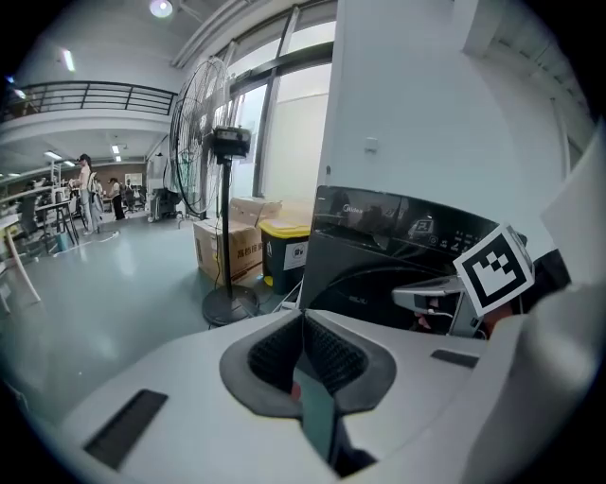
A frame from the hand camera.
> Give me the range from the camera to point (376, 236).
Its depth is about 12.2in.
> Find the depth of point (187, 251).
The camera is 61.3in from point (187, 251).
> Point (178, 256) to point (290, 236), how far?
60.2in or so.
